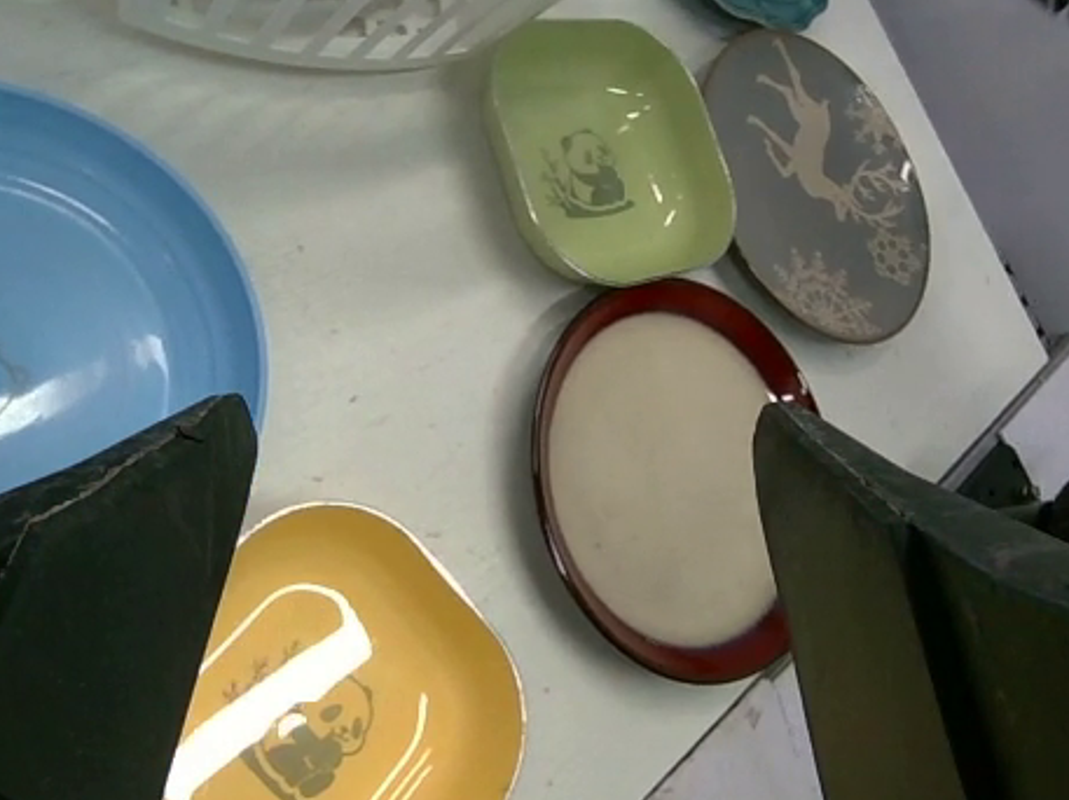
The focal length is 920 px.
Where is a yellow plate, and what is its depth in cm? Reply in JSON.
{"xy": [354, 719], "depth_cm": 35.2}
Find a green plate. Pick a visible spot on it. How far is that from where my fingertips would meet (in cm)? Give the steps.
Where the fingertips would meet: pixel (499, 421), depth: about 14.9 cm
Green plate: pixel (609, 155), depth: about 51.2 cm
Ahead = object depth - fingertip depth = 51.2 - 14.9 = 36.3 cm
Right of the fingertips: about 4.8 cm
Down from the fingertips: about -10.7 cm
Distance = sqrt(ahead^2 + right^2 + down^2) = sqrt(36.3^2 + 4.8^2 + (-10.7)^2) = 38.1 cm
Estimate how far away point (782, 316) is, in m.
0.557
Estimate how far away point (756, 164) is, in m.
0.576
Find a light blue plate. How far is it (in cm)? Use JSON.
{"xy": [26, 295], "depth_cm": 32.7}
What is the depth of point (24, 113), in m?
0.327
